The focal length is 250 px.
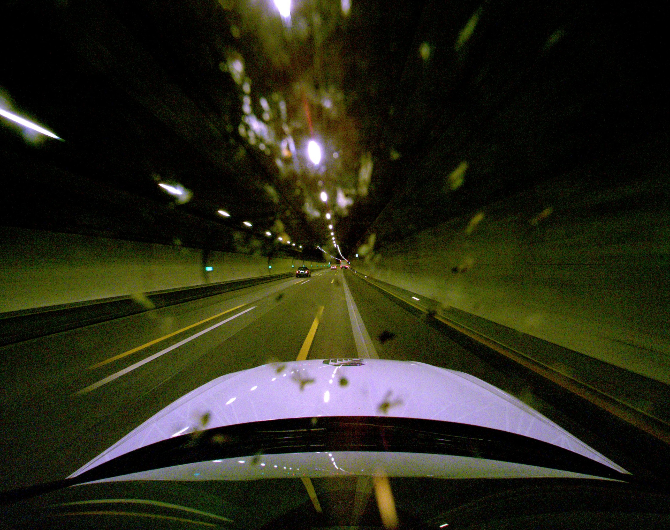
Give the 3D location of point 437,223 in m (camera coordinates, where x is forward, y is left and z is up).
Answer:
(9.76, -3.82, 1.53)

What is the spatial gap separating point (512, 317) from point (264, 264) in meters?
36.8

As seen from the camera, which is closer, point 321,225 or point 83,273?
point 83,273

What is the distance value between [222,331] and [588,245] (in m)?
7.40

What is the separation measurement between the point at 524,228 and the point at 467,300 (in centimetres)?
277

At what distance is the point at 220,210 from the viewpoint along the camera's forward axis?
1555 cm

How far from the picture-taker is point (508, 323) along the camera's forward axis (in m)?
5.55

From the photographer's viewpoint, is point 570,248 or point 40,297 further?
point 40,297

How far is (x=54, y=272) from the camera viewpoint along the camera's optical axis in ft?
33.9

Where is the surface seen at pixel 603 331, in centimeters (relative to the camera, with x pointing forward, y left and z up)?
(368, -388, -98)

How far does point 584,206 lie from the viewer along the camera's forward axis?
4105 millimetres

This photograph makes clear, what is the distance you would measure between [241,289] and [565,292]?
16191 mm

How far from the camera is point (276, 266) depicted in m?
46.1

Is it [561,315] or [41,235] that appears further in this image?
[41,235]

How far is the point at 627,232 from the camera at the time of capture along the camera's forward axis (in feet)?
11.6

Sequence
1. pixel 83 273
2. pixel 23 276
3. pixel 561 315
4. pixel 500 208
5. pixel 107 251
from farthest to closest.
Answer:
pixel 107 251, pixel 83 273, pixel 23 276, pixel 500 208, pixel 561 315

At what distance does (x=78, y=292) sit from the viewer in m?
11.1

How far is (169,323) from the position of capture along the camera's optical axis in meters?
6.89

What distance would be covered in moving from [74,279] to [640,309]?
1753 cm

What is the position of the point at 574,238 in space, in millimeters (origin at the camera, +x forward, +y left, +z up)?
(4333, -4065, 432)

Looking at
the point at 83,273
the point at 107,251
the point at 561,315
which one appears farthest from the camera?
the point at 107,251

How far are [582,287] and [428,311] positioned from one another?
13.9ft

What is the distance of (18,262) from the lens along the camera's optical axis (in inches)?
362
